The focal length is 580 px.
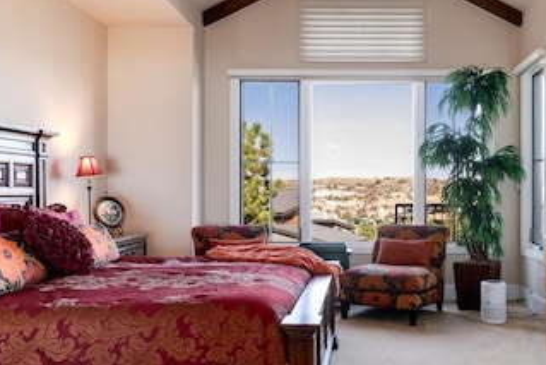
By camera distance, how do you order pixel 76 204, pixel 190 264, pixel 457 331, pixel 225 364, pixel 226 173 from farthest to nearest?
pixel 226 173, pixel 76 204, pixel 457 331, pixel 190 264, pixel 225 364

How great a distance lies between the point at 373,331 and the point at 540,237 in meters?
2.11

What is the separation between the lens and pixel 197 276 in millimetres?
3201

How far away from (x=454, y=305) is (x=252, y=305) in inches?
145

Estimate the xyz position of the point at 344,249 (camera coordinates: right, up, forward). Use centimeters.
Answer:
(71, -65, 560)

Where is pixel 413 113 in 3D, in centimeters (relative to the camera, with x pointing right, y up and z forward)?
(152, 74, 611)

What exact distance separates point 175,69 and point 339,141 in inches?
71.7

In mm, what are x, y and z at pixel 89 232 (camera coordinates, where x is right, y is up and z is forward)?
(-1146, -323, 3963)

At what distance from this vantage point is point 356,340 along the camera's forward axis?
171 inches

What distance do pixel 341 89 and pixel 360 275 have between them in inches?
87.9

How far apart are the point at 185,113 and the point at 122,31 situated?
38.7 inches

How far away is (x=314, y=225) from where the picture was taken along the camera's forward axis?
6.31 metres

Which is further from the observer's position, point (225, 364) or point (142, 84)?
point (142, 84)

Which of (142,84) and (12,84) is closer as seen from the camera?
(12,84)

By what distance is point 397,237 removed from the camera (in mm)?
5438

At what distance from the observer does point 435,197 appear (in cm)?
608

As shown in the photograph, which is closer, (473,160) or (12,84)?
(12,84)

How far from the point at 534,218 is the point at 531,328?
4.64ft

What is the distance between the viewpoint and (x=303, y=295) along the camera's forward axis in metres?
2.95

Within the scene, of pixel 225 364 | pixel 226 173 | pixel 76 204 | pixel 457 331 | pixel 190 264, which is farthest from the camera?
pixel 226 173

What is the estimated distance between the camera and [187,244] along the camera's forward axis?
5.83 metres

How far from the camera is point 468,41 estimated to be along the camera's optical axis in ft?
19.3

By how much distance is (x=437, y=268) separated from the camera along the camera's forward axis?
5.14 metres
